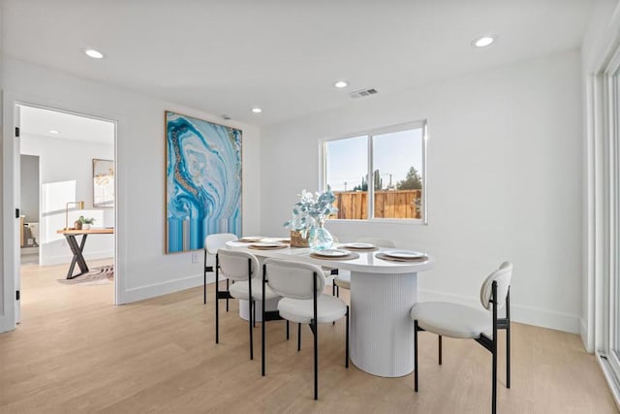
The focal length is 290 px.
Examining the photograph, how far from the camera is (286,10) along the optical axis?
200cm

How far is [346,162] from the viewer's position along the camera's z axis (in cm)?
417

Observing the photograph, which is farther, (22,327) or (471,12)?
(22,327)

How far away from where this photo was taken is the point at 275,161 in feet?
15.9

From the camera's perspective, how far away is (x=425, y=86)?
10.9 ft

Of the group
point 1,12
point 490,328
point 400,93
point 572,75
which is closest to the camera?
point 490,328

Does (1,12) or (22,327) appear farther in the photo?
(22,327)

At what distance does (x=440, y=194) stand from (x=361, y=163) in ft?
3.81

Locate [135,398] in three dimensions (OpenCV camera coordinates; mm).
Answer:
(-1022, 1121, 1714)

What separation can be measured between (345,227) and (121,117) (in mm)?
3045

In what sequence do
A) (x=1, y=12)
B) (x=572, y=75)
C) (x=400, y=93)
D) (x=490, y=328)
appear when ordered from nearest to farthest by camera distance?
(x=490, y=328)
(x=1, y=12)
(x=572, y=75)
(x=400, y=93)

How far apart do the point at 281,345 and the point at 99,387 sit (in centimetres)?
121

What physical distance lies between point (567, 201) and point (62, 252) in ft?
25.6

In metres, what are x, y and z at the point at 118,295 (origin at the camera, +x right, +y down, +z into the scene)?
(-2.18, 1.01, 3.35)

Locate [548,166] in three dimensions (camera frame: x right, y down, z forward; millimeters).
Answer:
(2156, -367, 2646)

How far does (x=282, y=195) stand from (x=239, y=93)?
176 centimetres

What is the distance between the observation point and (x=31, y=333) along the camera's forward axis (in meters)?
2.60

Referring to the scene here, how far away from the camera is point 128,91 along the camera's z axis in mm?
3430

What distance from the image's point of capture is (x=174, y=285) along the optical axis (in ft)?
12.7

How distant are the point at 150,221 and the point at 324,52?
9.27ft

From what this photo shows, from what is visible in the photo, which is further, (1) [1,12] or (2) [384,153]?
(2) [384,153]

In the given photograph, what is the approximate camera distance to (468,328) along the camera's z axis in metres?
1.57

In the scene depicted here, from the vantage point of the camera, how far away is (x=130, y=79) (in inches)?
122
